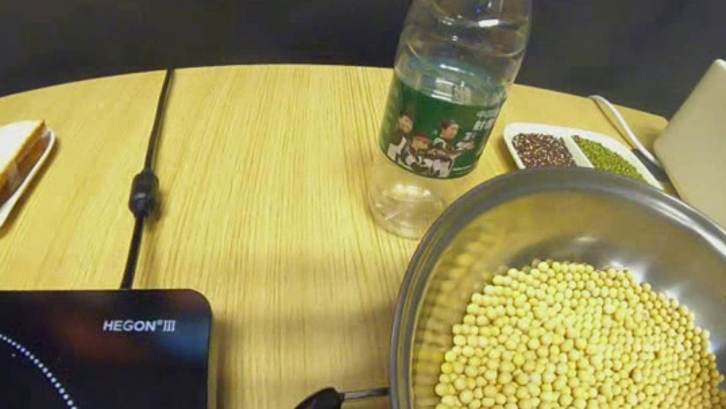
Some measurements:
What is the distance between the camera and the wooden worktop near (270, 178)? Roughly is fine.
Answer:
11 in
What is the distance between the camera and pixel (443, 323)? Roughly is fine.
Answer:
7 in
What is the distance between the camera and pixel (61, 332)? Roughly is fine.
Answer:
6 in
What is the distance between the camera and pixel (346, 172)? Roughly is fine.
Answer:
12 in
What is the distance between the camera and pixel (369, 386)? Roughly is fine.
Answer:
7 in
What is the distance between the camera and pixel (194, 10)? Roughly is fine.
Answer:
16 in
